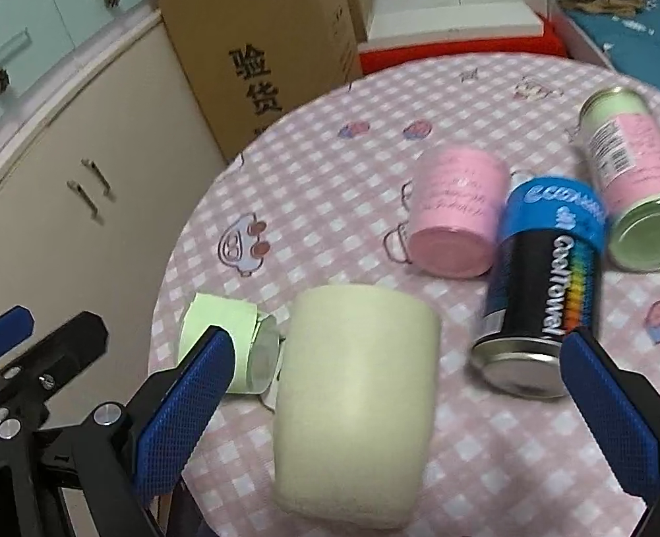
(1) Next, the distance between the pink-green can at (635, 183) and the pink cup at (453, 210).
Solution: 11.5 centimetres
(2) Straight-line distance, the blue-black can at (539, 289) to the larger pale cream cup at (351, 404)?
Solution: 9.9 centimetres
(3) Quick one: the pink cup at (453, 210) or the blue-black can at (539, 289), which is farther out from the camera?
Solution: the pink cup
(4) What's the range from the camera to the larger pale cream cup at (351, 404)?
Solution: 16.2 centimetres
